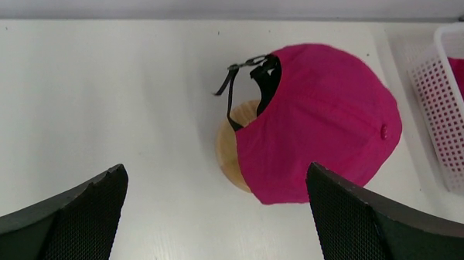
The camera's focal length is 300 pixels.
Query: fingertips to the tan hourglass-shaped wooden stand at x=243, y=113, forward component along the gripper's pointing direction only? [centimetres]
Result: 25.4
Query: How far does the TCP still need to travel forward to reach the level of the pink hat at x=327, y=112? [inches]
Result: 4.2
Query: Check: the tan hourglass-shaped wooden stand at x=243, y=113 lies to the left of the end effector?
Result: Nope
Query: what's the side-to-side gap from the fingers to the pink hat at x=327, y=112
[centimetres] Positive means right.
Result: 10.0
